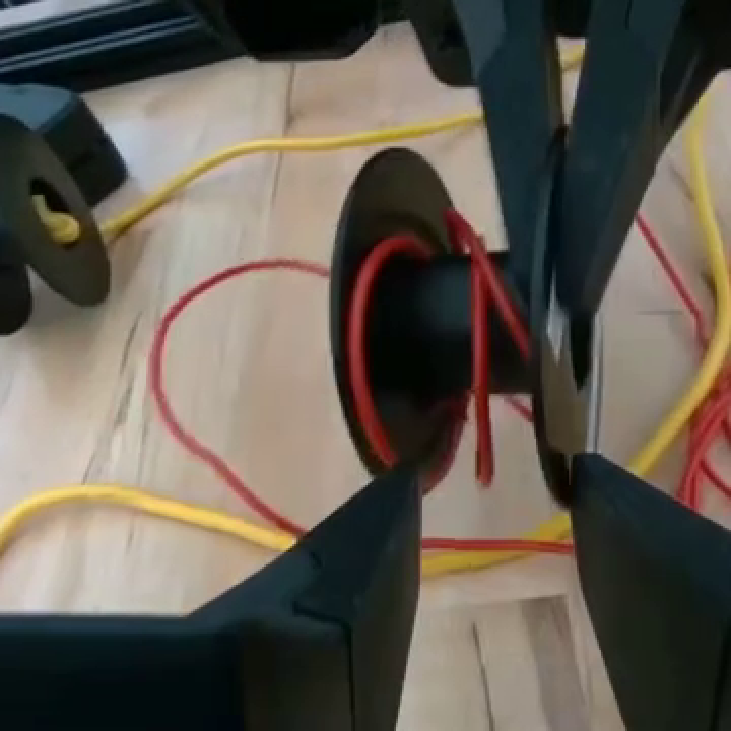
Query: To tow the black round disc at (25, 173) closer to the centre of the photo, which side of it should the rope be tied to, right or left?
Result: Right.
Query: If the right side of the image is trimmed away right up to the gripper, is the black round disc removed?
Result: No.
